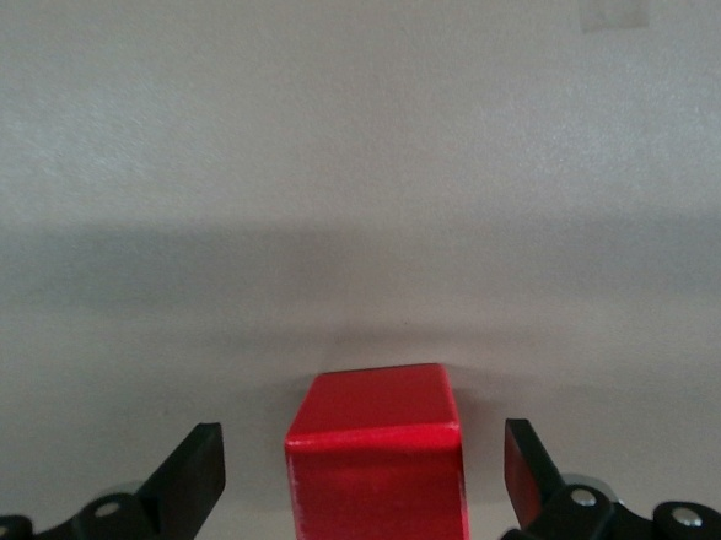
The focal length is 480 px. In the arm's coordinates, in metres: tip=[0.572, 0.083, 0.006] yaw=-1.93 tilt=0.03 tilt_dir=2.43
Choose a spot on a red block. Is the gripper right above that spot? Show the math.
Red block: pixel (372, 447)
Going straight down, the gripper lands at: (367, 430)
Gap right in the image ≈ 0.004 m
Gap up in the image ≈ 0.013 m, ignoring height (the point only appears below the landing spot because of the viewpoint)
Image right, in the arm's axes = (cos(yaw), sin(yaw)) = (cos(-1.93), sin(-1.93)) = (-0.352, -0.936)
Image up, in the arm's axes = (-sin(yaw), cos(yaw)) = (0.936, -0.352)
Move = gap right × image right + gap up × image up = 0.004 × (-0.352, -0.936) + 0.013 × (0.936, -0.352) = (0.011, -0.008) m
Goal = tip + move = (0.572, 0.083) + (0.011, -0.008) = (0.583, 0.075) m
Length of the move = √(0.011² + (-0.008)²) = 0.014 m
Lined up (within 0.02 m)? 0.014 < 0.02, so yes
